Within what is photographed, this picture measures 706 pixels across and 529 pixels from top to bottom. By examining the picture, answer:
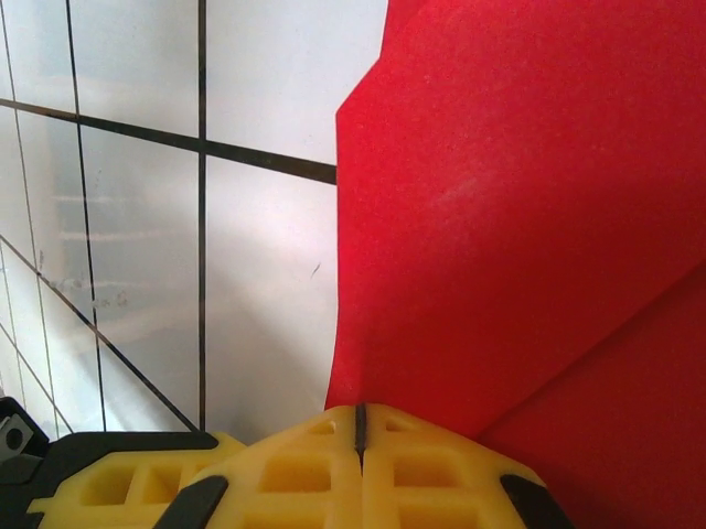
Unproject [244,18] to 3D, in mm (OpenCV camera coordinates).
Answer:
(-25, -59, 101)

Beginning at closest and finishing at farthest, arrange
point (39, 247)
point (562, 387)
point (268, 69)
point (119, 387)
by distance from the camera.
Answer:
point (562, 387) → point (268, 69) → point (119, 387) → point (39, 247)

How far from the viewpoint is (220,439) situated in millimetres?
117

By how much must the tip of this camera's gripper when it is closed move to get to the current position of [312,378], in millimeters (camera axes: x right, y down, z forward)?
(-12, -8, 14)

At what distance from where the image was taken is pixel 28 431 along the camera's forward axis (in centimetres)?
13.2

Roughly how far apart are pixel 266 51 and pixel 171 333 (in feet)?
0.339

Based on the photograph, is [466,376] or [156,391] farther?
[156,391]

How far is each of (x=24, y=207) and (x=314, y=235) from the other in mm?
263

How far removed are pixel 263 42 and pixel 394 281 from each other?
2.47 inches

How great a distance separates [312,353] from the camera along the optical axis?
0.345ft

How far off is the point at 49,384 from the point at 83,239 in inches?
6.57

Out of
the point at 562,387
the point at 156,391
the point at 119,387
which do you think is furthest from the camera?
the point at 119,387

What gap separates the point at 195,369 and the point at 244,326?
1.50 inches

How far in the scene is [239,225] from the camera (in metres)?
0.116

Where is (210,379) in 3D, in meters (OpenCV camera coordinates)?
(-0.047, 0.036, 0.143)

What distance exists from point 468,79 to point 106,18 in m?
0.145

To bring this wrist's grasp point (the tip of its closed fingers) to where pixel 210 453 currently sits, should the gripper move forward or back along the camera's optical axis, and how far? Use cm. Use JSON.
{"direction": "forward", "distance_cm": 1.9}

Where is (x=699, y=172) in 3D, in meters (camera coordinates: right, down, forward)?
(0.040, -0.011, 0.050)

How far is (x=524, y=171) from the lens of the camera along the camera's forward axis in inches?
2.45

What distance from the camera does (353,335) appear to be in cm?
9.2

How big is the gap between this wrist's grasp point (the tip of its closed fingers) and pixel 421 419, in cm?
1.6

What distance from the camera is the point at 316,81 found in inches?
3.52

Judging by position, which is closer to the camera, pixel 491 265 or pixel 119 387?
pixel 491 265

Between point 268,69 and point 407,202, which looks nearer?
point 407,202

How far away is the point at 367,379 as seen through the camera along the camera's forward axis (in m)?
0.092

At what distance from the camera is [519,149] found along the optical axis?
0.062m

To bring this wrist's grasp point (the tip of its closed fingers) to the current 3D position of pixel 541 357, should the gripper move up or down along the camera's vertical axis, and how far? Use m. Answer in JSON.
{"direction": "up", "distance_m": 0.021}
